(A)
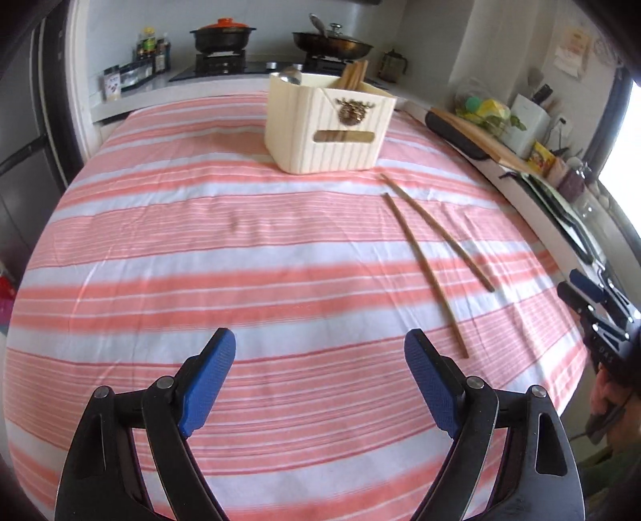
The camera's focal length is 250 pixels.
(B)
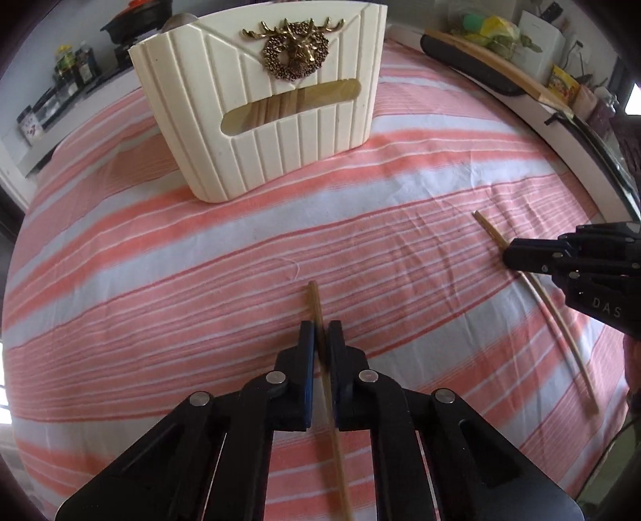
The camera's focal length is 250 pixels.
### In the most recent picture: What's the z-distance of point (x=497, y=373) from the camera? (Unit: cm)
11.2 cm.

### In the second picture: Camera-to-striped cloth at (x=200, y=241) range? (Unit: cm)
15.0 cm.

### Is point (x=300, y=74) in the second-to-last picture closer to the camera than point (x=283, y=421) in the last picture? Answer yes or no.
No.

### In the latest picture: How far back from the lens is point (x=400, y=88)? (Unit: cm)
24.8 cm.

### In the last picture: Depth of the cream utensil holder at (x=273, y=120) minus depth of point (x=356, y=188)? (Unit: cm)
-3.9 cm.

